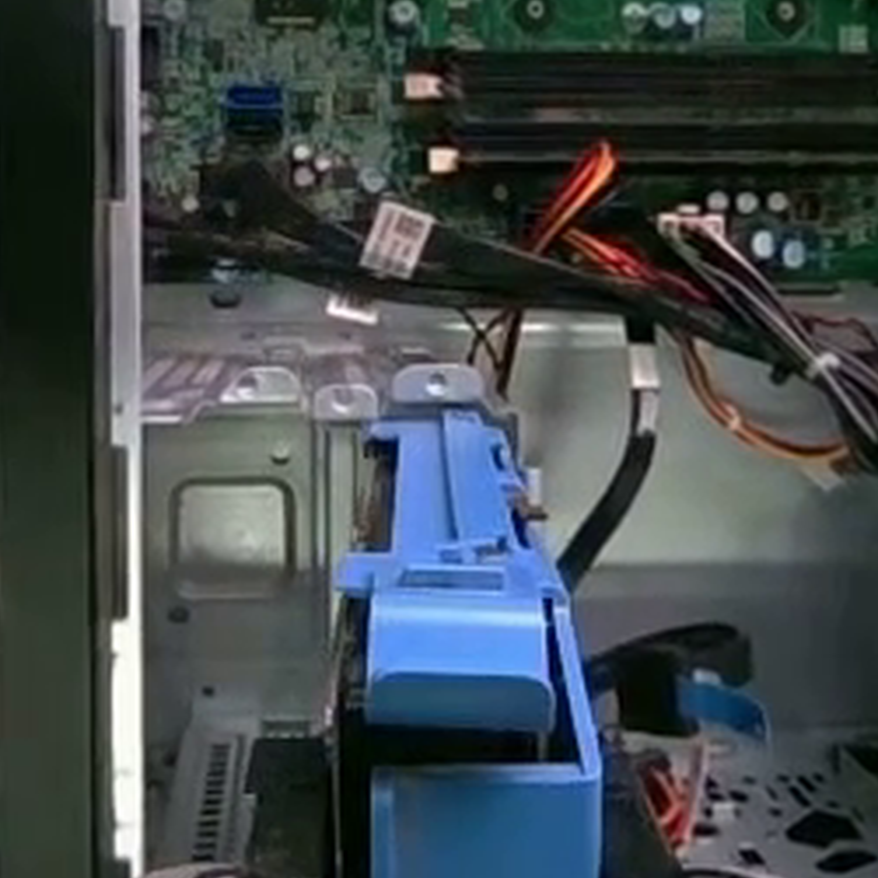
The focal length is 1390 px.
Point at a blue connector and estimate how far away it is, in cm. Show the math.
Position in the image: (480, 837)
Endpoints: (367, 721), (590, 707)
Size in the image = √((590 - 367)² + (721 - 707)²) = 223 px
True size ≈ 2.2 cm
Depth = focal length × true size / size in the image = 1390 × 2.2 / 223 = 13.7 cm
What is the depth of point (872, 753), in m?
0.425
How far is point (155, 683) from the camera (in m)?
0.413
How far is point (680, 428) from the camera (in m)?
0.426
